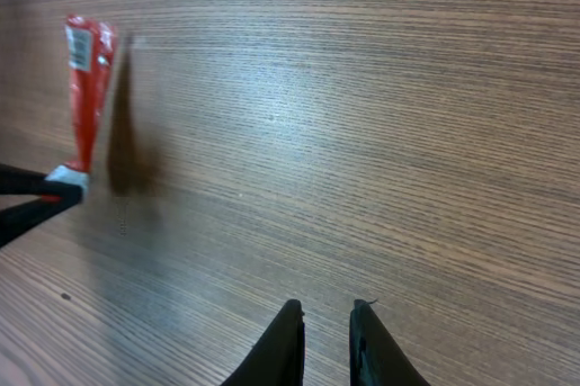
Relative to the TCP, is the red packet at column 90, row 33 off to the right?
no
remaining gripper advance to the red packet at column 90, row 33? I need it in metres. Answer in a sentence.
Ignoring sideways offset, the red packet at column 90, row 33 is ahead of the fingertips along the tool axis by 0.249 m.
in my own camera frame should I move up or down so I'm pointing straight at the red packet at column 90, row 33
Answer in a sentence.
To face the red packet at column 90, row 33 head-on, the arm should shift in its camera frame up.
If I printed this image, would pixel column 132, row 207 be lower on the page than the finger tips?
No.
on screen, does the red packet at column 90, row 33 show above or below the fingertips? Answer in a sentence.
In the image, the red packet at column 90, row 33 is above the fingertips.
